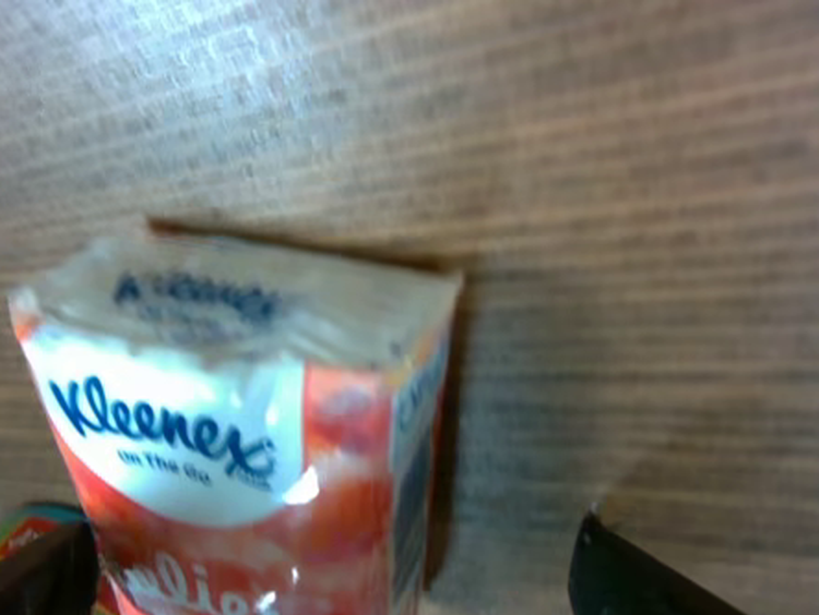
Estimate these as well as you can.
Q: fingertips—the packet at <237, 359> distance?
[A] 2 inches
[B] 1 inch
A: [A] 2 inches
